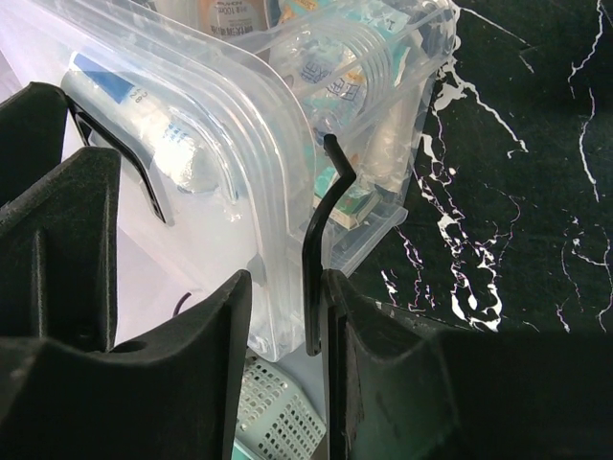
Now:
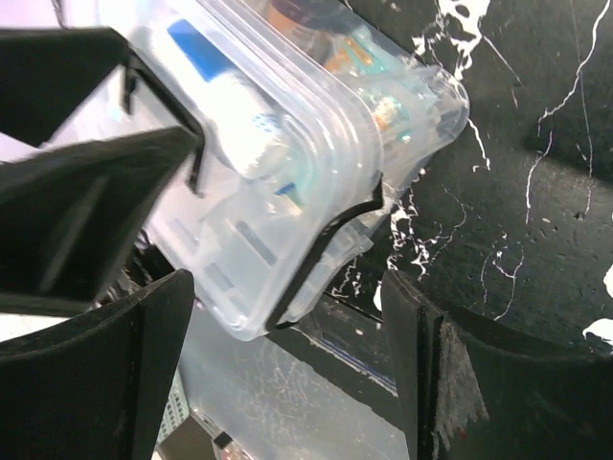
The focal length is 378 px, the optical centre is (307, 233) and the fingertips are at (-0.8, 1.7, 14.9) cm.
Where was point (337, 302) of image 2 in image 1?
[418, 316]
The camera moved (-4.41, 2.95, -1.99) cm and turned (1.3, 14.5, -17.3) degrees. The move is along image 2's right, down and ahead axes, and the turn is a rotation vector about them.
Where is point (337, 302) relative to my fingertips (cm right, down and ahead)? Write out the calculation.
In image 1: (418, 316)
Lens distortion: small
Corrected for the turn = (418, 316) rotated by (-1.3, -14.5, 17.3) degrees = (291, 337)
Shift in x = 291 − 337 = -46 px
Pixels from centre = 291 − 307 = -16 px
Depth = (focal length × move right − pixels from centre × move ahead) / shift = (378 × (-4.41) − (-16) × (-1.99)) / (-46) = (-1666.98 − 31.84) / (-46) = -1698.82 / (-46) = 36.9 cm
Right of the camera = (x − centre x) × depth / focal length = (337 − 307) × 36.9 / 378 = 2.9 cm
Down from the camera = (y − centre y) × depth / focal length = (302 − 233) × 36.9 / 378 = 6.7 cm
From the fingertips = (right, down, depth) − fingertips = (2.9, 6.7, 36.9) − (-0.8, 1.7, 14.9) = (3.7, 5.0, 22.0) cm
Between the fingers? no
